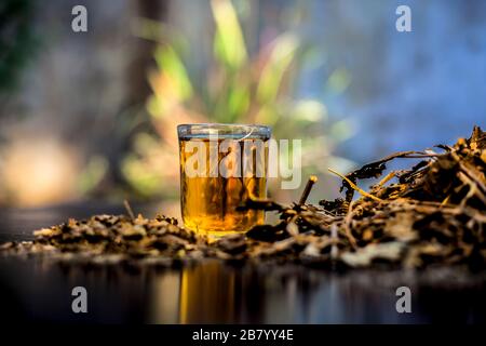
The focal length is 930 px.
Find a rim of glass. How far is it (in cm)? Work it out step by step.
Position in the image: (224, 131)
Edge pixels: (177, 130), (271, 131)
Span in the image = √((271 - 177)² + (131 - 130)²) = 94 px
Physical span ≈ 5.8 cm
Depth = focal length · physical span / span in the image = 930 · 5.8 / 94 = 57.4 cm
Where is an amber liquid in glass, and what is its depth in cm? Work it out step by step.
Position in the image: (220, 194)
Edge pixels: (180, 167), (261, 223)
Span in the image = √((261 - 180)² + (223 - 167)²) = 98 px
Physical span ≈ 6.0 cm
Depth = focal length · physical span / span in the image = 930 · 6.0 / 98 = 56.9 cm
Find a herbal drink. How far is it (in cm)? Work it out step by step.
Position in the image: (221, 175)
Edge pixels: (215, 233), (228, 125)
Span in the image = √((228 - 215)² + (233 - 125)²) = 109 px
Physical span ≈ 6.6 cm
Depth = focal length · physical span / span in the image = 930 · 6.6 / 109 = 56.3 cm
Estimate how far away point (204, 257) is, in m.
0.505
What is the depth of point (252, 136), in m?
0.575
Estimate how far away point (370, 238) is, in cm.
48.6
